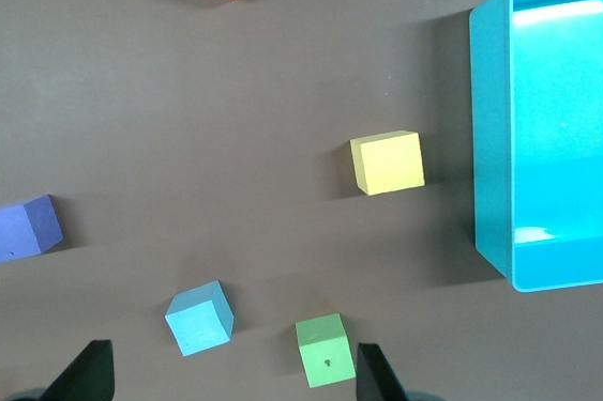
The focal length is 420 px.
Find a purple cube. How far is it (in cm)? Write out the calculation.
Pixel: (21, 229)
Edge pixels: (11, 204), (26, 256)
Size in pixels = √((26 − 11)² + (256 − 204)²) = 54 px
Physical size ≈ 6.2 cm
Distance from the camera = focal length × physical size / size in pixels = 420 × 6.2 / 54 = 48.2 cm
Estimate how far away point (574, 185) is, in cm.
51.5
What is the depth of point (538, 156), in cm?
50.8
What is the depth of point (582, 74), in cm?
48.6
